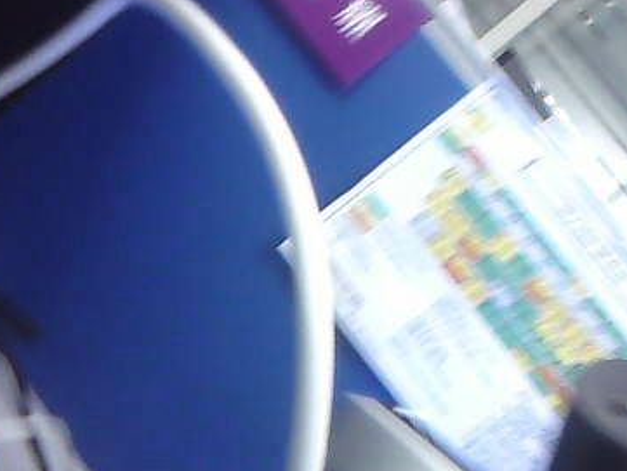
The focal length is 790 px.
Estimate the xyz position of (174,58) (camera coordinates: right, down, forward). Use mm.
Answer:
(-111, -142, 638)

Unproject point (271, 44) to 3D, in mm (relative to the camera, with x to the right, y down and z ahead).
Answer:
(-32, -149, 616)

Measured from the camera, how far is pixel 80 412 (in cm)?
67.9

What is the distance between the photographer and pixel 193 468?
25.67 inches

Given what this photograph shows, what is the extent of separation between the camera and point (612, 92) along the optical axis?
1.773 m

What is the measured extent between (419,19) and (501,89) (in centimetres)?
8.2

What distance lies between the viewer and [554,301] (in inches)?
22.26

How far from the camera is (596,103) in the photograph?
1782 mm

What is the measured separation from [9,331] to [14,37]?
1.225ft

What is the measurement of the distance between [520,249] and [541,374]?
0.092 m

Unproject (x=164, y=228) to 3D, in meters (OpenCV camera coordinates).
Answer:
(-0.120, -0.006, 0.650)

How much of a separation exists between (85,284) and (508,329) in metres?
0.346

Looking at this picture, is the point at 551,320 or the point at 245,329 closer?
the point at 551,320

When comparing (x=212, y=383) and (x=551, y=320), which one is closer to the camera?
(x=551, y=320)

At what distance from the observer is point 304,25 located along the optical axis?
0.606m

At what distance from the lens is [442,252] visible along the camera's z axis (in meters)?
0.584

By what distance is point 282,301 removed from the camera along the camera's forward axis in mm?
622

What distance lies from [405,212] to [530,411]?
0.171 meters

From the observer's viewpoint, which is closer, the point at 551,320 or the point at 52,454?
the point at 551,320

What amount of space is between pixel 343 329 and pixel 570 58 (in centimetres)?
141.8

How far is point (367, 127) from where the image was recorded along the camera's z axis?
0.599 metres
